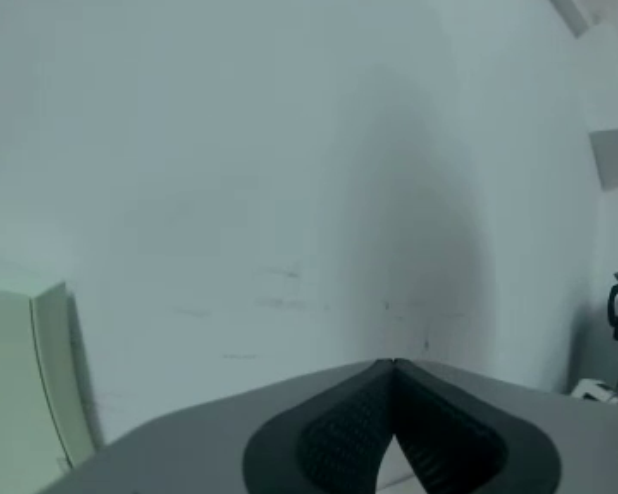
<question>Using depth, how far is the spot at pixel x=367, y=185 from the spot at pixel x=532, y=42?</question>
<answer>26.1 in</answer>
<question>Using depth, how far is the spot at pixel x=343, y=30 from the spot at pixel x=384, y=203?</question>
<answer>9.3 in</answer>
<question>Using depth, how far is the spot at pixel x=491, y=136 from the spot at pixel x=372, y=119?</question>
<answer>9.5 in</answer>
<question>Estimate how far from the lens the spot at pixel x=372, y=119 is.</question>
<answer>11.5 in</answer>
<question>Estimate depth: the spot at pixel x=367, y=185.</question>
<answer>11.6 in</answer>
